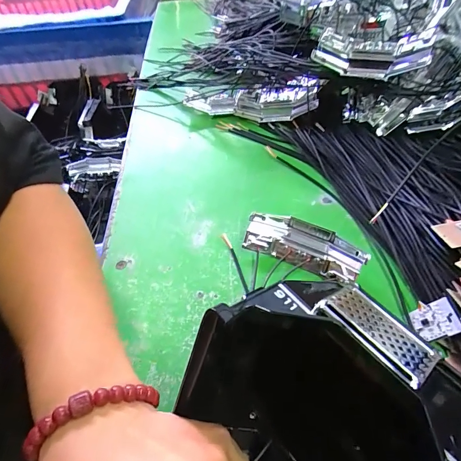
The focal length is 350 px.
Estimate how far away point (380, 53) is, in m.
0.302
